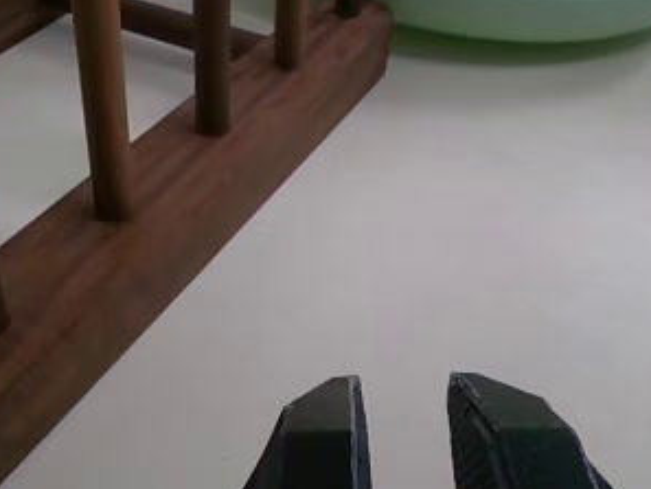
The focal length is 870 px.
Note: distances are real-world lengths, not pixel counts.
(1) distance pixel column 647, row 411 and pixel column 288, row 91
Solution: 11.7cm
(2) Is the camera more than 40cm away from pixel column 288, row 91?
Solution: no
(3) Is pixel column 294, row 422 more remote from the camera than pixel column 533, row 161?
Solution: no
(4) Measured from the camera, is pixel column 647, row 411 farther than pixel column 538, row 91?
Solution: no
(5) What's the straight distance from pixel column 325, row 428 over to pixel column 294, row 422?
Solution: 0.4cm
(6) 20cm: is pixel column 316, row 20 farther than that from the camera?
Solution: yes
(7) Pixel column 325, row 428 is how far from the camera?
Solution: 8.0cm
